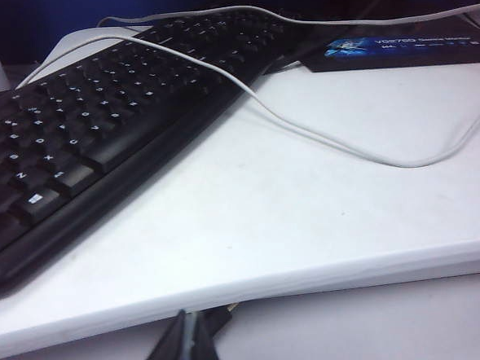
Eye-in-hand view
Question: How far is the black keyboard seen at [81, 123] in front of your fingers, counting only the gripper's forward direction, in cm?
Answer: Roughly 16.0 cm.

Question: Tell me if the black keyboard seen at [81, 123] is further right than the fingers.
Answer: nope

